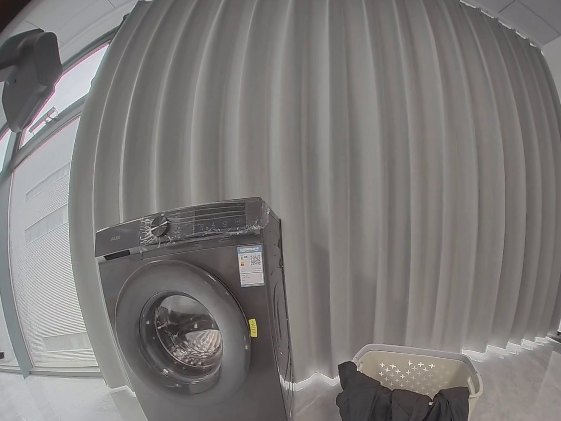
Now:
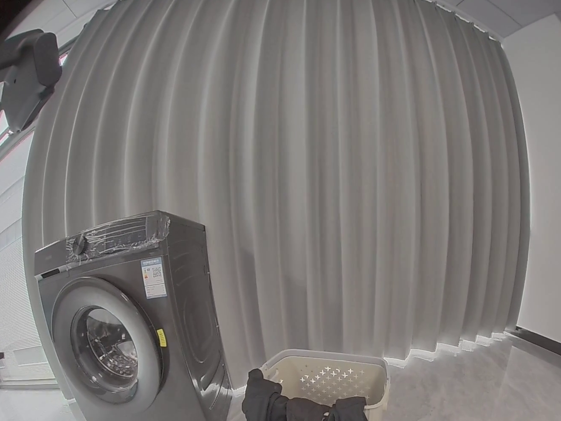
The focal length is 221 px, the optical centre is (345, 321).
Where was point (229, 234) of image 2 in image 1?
[302, 230]
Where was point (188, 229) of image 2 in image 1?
[273, 220]
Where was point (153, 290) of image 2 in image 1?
[249, 278]
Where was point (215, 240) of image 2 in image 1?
[289, 235]
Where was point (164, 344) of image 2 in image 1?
[254, 334]
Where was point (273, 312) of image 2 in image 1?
[341, 308]
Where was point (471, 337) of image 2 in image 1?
[517, 340]
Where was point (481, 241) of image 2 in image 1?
[531, 247]
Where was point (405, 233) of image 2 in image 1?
[466, 237]
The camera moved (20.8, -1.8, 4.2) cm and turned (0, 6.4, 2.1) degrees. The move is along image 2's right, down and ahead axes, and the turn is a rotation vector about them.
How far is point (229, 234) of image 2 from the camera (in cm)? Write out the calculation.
Same point in image 1: (302, 230)
Lens distortion: too large to triangulate
Estimated depth ≈ 91.3 cm
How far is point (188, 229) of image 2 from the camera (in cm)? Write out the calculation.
Same point in image 1: (273, 220)
Lens distortion: too large to triangulate
Estimated depth ≈ 64.8 cm
